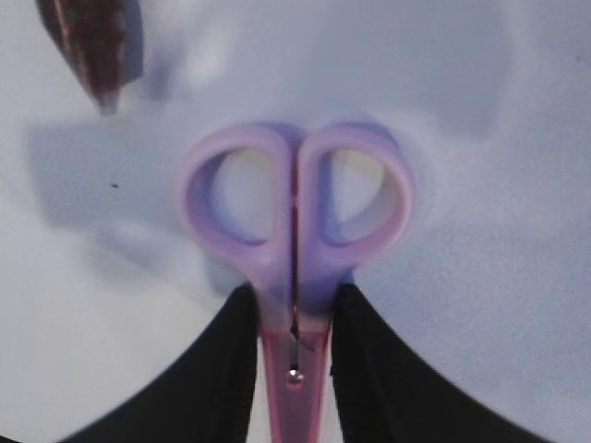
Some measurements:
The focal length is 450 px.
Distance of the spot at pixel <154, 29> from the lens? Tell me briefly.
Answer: Looks like 8.8 centimetres.
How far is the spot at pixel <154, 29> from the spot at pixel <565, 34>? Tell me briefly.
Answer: Estimated: 7.8 centimetres.
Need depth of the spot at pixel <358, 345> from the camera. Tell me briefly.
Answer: Maybe 8.7 centimetres.
